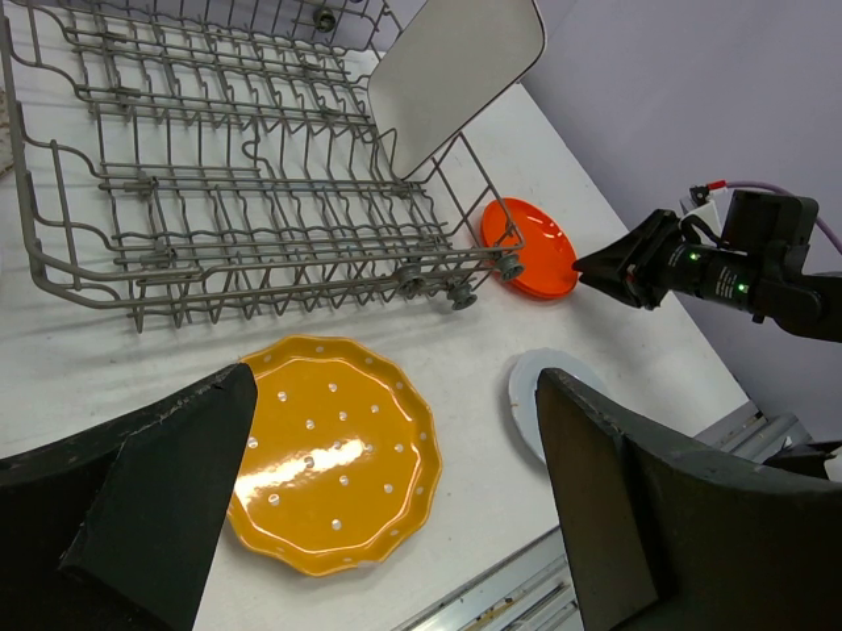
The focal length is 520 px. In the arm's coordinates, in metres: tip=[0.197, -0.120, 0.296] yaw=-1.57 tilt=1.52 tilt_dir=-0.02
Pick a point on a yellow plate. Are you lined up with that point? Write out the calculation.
Yellow plate: at (340, 469)
Spot straight below the gripper: (225, 560)
Gap right in the picture ≈ 0.074 m
Gap up in the picture ≈ 0.074 m
Picture right, in the arm's axes = (cos(yaw), sin(yaw)) = (cos(-1.57), sin(-1.57)) = (0.001, -1.000)
Picture up, in the arm's axes = (-sin(yaw), cos(yaw)) = (1.000, 0.001)
Move = gap right · picture right + gap up · picture up = 0.074 · (0.001, -1.000) + 0.074 · (1.000, 0.001) = (0.074, -0.074) m
Goal = tip + move = (0.197, -0.120) + (0.074, -0.074) = (0.271, -0.194) m
Length of the move = √(0.074² + (-0.074)²) = 0.105 m
Lined up (within 0.02 m)? 0.105 ≥ 0.02, so no
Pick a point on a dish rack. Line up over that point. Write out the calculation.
Dish rack: at (215, 183)
Spot straight below the gripper: (225, 560)
Gap right in the picture ≈ -0.087 m
Gap up in the picture ≈ 0.342 m
Picture right, in the arm's axes = (cos(yaw), sin(yaw)) = (cos(-1.57), sin(-1.57)) = (0.001, -1.000)
Picture up, in the arm's axes = (-sin(yaw), cos(yaw)) = (1.000, 0.001)
Move = gap right · picture right + gap up · picture up = -0.087 · (0.001, -1.000) + 0.342 · (1.000, 0.001) = (0.342, 0.087) m
Goal = tip + move = (0.197, -0.120) + (0.342, 0.087) = (0.539, -0.033) m
Length of the move = √(0.342² + 0.087²) = 0.353 m
Lined up already (within 0.02 m)? 0.353 ≥ 0.02, so no
